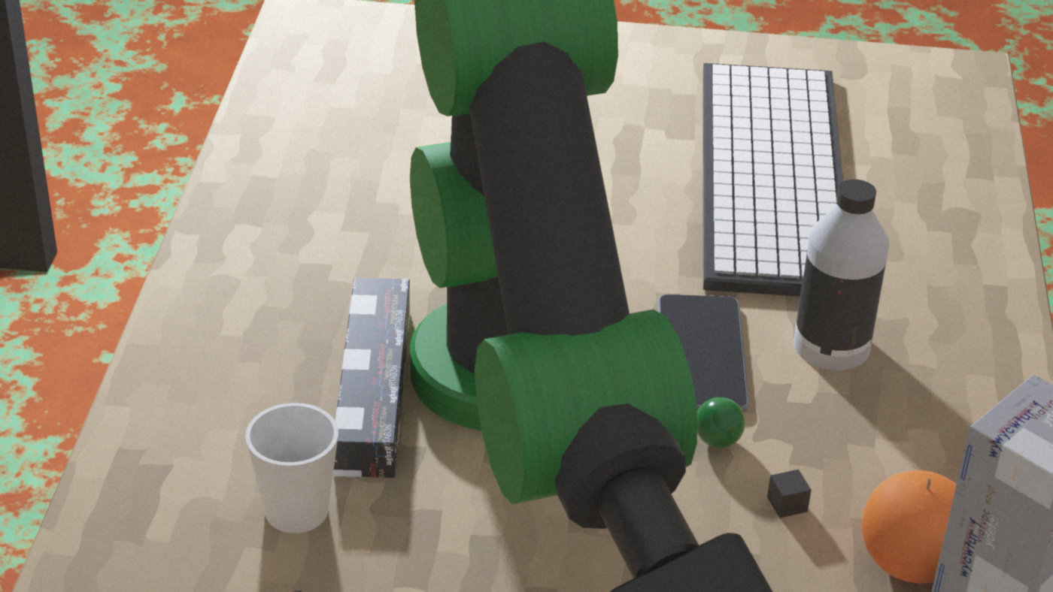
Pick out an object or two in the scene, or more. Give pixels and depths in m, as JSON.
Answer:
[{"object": "phone", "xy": [710, 344], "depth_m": 1.633}, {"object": "ball", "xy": [720, 422], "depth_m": 1.520}]

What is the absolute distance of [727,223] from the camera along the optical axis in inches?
69.00

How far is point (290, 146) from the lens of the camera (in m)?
1.858

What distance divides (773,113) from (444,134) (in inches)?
12.59

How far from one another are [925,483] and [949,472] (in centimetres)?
12.9

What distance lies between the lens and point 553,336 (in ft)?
4.122

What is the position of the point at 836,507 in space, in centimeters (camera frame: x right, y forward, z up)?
(23.7, 149.7, -16.2)

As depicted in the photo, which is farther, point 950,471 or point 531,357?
point 950,471

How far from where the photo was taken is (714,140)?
6.093 ft

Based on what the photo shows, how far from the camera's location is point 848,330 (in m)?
1.598

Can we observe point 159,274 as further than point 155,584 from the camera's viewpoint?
Yes

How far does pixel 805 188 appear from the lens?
180.0 centimetres

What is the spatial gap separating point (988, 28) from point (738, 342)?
1811 millimetres

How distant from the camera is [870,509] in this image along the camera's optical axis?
1.418m

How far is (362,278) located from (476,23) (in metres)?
0.380

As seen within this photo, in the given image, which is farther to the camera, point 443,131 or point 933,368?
point 443,131

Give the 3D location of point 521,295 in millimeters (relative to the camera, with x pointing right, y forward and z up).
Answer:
(-3, 1280, 0)

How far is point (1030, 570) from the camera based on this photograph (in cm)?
129.5
